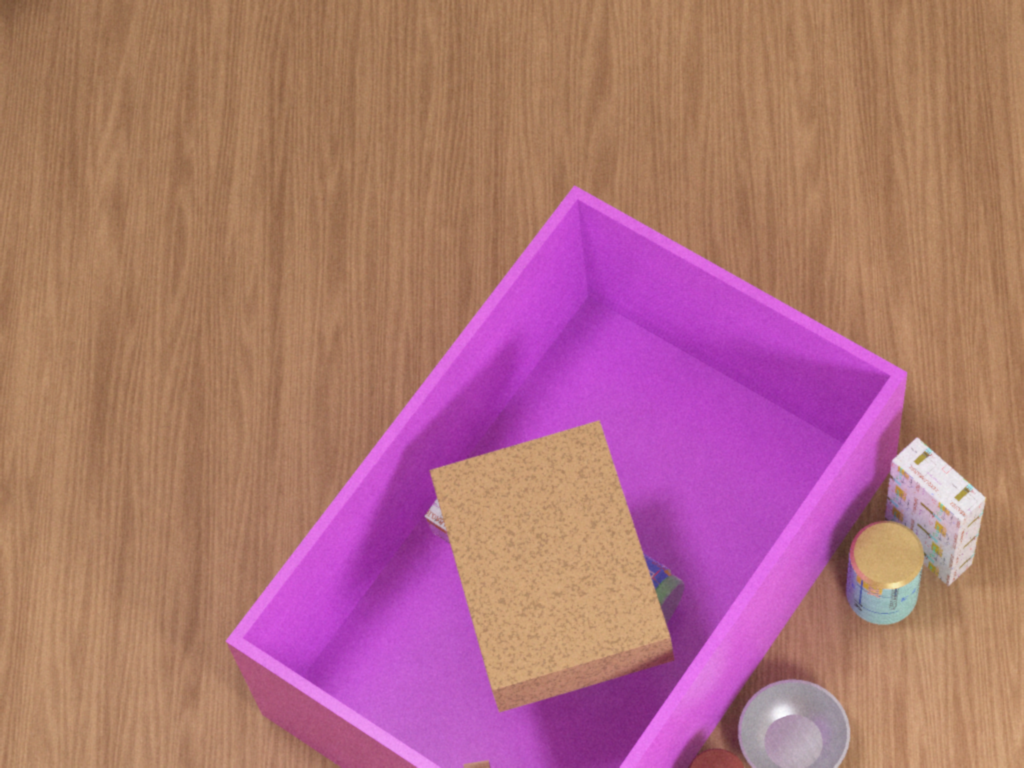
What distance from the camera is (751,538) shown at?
2.830 m

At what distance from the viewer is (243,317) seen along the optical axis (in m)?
2.995

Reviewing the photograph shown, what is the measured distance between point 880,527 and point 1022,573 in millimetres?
188

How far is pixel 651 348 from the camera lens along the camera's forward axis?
2936 millimetres

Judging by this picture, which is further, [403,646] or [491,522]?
[403,646]

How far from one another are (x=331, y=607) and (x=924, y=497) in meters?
0.616

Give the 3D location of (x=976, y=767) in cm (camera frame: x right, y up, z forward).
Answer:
(46.9, -38.7, 270.6)

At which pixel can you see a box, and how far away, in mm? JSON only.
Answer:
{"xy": [935, 509], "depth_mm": 2668}

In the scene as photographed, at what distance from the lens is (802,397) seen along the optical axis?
283.7 centimetres

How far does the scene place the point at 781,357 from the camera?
278.6 cm

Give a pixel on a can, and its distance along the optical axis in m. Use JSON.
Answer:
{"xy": [884, 572], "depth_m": 2.688}

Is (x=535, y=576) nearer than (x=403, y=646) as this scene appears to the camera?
Yes

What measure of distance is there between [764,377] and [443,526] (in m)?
0.403

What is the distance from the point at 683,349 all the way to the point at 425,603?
1.314 ft

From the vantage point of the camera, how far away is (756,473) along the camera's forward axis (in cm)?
286.2

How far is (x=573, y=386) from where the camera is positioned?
292.3cm

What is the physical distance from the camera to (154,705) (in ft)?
9.196

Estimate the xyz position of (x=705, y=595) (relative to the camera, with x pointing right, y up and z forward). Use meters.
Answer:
(0.203, -0.221, 2.806)

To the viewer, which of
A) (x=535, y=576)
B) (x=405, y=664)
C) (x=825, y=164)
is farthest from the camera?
(x=825, y=164)
